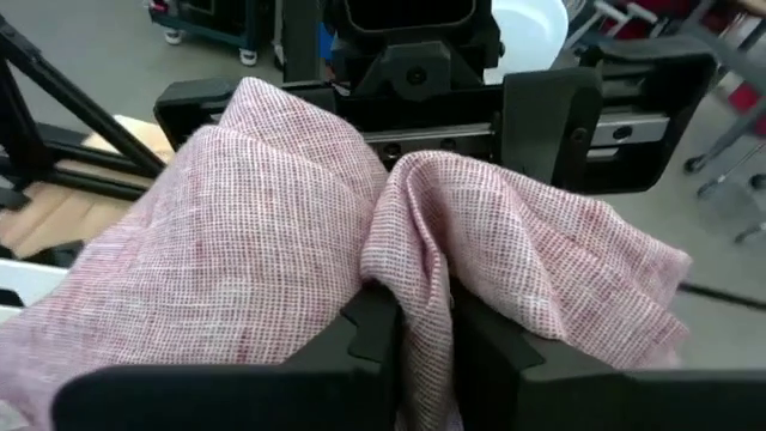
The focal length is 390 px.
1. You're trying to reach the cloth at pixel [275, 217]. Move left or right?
left
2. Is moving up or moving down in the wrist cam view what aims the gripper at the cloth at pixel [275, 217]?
up
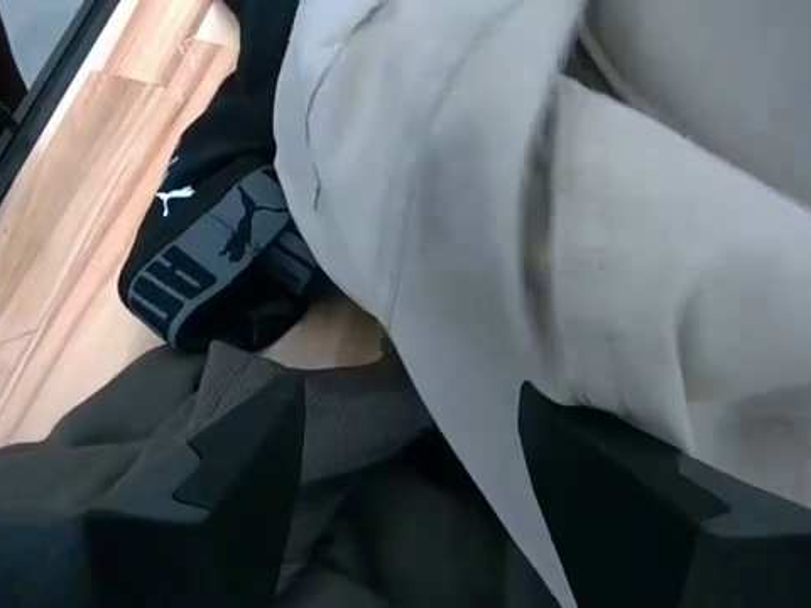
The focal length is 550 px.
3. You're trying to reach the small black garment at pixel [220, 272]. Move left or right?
left
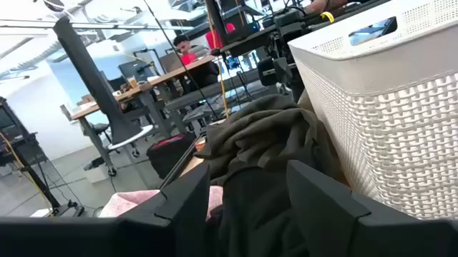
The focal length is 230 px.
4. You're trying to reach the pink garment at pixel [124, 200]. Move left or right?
left
